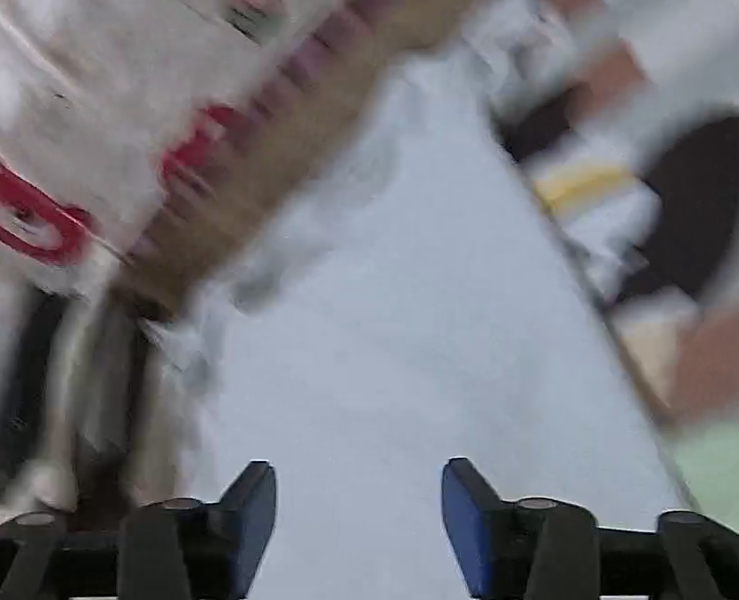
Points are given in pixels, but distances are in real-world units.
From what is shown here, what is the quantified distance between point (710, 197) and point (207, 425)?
0.58m

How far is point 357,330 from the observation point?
0.57m

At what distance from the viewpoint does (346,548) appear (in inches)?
17.95

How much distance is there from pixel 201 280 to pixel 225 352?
238 mm

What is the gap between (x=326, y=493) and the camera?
19.82 inches

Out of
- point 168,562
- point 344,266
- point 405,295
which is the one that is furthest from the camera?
point 344,266

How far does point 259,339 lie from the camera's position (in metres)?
0.71

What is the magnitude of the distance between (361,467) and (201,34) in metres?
0.48

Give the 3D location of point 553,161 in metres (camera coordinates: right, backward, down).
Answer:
(0.138, -0.477, -0.104)

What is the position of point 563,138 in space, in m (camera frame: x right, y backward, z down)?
(0.147, -0.477, -0.123)

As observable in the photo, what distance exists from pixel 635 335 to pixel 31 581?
34.9 cm

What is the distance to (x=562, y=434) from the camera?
357 millimetres

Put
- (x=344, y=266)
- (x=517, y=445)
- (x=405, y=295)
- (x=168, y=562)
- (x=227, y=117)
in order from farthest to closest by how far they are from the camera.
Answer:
(x=227, y=117)
(x=344, y=266)
(x=405, y=295)
(x=517, y=445)
(x=168, y=562)

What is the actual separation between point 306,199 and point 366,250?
0.17 meters

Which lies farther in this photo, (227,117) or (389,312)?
(227,117)

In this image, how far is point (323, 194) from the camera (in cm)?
73.0

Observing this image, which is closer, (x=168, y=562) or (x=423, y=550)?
(x=168, y=562)

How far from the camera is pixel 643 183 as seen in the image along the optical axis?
1.304ft

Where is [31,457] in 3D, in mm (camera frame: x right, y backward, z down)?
(-386, -671, 178)

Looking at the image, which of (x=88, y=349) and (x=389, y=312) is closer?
(x=389, y=312)

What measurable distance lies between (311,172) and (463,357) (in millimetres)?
435

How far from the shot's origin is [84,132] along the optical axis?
0.76 m

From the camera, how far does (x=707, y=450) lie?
11.47 inches
